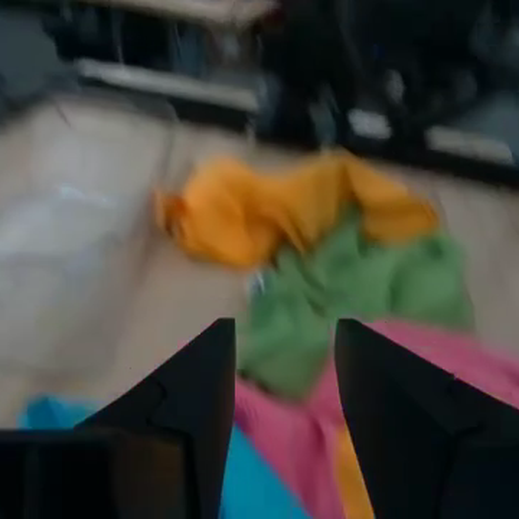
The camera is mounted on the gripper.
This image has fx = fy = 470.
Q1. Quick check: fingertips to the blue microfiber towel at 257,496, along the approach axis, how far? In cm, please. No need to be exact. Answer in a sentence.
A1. Looking down the gripper's axis, the fingertips are behind the blue microfiber towel at 257,496 by 4 cm.

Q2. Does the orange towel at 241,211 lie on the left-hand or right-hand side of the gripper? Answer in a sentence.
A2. Aligning the TCP with the orange towel at 241,211 requires a shift to the left.

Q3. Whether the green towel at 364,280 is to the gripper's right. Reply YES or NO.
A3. YES

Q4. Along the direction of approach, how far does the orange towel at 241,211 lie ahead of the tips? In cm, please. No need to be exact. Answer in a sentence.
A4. Along where the gripper points, the separation between its tips and the orange towel at 241,211 is 34 cm.

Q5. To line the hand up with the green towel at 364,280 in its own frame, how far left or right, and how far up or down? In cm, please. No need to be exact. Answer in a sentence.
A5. It's 8 cm right and 9 cm down in the gripper's frame.

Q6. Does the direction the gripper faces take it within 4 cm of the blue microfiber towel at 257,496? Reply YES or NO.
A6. NO

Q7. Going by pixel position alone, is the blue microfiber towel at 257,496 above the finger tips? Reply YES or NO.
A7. NO.

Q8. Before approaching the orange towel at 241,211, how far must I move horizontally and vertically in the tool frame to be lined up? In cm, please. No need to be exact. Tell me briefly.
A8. Shift 2 cm left and 5 cm down.

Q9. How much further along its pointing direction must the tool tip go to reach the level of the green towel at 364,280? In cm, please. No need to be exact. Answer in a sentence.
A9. The approach depth from the fingertips to the green towel at 364,280 is about 26 cm.

